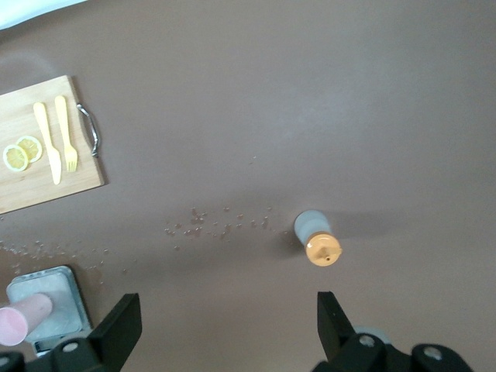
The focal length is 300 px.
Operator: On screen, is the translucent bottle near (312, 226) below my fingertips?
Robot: no
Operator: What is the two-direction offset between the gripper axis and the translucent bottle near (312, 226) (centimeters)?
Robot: 13 centimeters to the right, 5 centimeters down
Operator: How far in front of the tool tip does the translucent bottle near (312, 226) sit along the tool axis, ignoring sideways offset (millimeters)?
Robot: approx. 370 millimeters
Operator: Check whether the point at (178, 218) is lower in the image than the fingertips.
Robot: no
